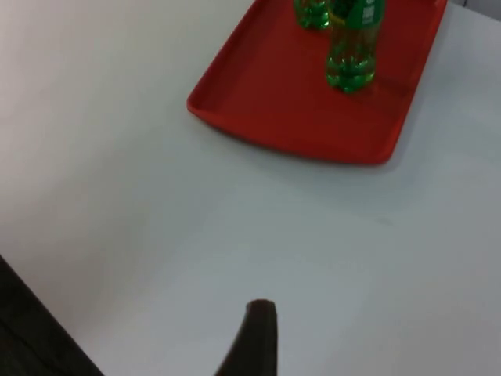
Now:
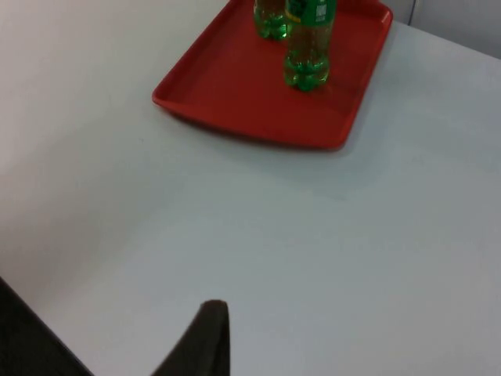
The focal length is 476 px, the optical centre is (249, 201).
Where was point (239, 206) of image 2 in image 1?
[279, 230]
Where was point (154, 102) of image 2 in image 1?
[189, 111]
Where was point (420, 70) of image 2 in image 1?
[477, 63]
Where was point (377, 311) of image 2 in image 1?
[424, 353]
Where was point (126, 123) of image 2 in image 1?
[162, 134]
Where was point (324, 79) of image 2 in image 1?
[370, 79]
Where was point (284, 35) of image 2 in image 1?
[326, 24]
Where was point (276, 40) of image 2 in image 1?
[318, 30]
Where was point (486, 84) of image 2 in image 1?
out of view
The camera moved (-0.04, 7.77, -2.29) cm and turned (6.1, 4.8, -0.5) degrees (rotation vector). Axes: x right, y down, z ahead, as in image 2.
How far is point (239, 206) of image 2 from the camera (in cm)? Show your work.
In image 1: (279, 230)
Lens distortion: small
Corrected for the turn = (279, 230) rotated by (-6.1, -4.8, 0.5) degrees = (239, 281)
Shift in y = 281 - 206 = 75 px
Pixels from centre = 281 - 201 = 80 px
Depth = (focal length * move down - pixels from centre * move ahead) / shift = (476 * 7.77 - 80 * (-2.29)) / 75 = (3698.52 - (-183.2)) / 75 = 3881.72 / 75 = 51.8 cm
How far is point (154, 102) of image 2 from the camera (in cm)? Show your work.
In image 1: (189, 111)
Lens distortion: small
Corrected for the turn = (189, 111) rotated by (-6.1, -4.8, 0.5) degrees = (150, 161)
Shift in y = 161 - 102 = 59 px
Pixels from centre = 161 - 201 = -40 px
Depth = (focal length * move down - pixels from centre * move ahead) / shift = (476 * 7.77 - (-40) * (-2.29)) / 59 = (3698.52 - 91.6) / 59 = 3606.92 / 59 = 61.1 cm
